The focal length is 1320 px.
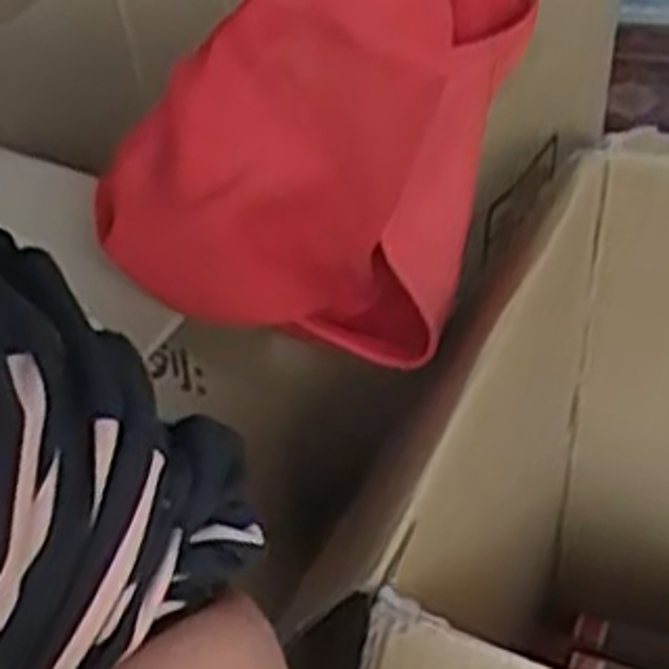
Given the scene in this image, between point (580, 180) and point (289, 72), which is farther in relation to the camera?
point (580, 180)

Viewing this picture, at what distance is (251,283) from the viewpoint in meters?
0.58

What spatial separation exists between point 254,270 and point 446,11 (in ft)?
0.51

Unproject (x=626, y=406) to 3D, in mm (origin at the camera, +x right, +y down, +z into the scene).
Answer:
(183, 45, 827)

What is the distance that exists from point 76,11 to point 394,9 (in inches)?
17.57

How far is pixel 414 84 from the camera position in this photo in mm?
588

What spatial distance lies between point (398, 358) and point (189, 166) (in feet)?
0.43

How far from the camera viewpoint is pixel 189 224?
1.923 feet

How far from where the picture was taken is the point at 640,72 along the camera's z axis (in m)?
1.31

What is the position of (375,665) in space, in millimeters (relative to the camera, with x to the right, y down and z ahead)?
(15, 119, 473)

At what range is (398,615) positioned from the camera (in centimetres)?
46.6

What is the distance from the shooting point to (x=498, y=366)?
2.574ft

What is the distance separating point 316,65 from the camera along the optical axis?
0.58 metres

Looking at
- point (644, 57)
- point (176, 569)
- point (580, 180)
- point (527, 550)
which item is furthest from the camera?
point (644, 57)

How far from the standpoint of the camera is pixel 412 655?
0.47m

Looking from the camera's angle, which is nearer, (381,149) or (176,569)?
(176,569)

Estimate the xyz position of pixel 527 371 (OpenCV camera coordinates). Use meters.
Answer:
(0.114, 0.022, 0.778)

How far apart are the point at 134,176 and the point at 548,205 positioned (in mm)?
228

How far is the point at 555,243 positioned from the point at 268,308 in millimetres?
197

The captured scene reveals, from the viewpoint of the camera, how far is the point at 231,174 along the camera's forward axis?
579mm

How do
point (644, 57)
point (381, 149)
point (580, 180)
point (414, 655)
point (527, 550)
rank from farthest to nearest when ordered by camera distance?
point (644, 57)
point (527, 550)
point (580, 180)
point (381, 149)
point (414, 655)

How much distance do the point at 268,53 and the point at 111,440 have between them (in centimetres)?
34.6
